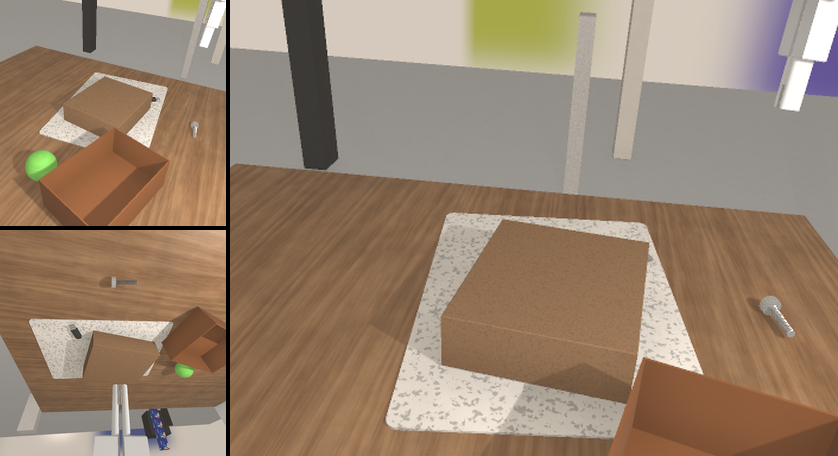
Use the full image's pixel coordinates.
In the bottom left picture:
the USB stick lateral offset from the fingertips: left: 10.2 cm
the bin side-to-side offset from the fingertips: right: 27.9 cm
fingers to the bin forward along the tool axis: 24.8 cm
the box vs the ball gripper proximity: the box
